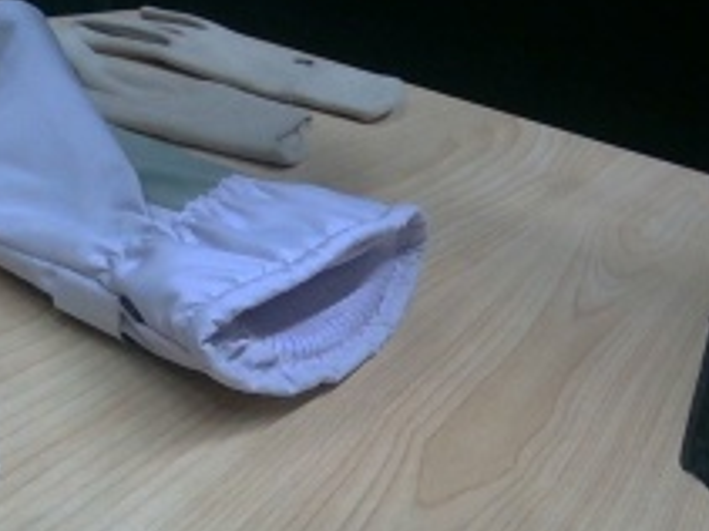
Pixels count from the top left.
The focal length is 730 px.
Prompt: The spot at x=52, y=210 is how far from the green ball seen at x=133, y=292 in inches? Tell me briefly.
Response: I can't answer that: there isn't a green ball in the photo.

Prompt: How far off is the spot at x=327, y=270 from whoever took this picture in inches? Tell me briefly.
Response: Estimated at 8.5 inches.

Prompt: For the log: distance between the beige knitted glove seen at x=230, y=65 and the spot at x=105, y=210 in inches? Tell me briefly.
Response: approx 11.4 inches

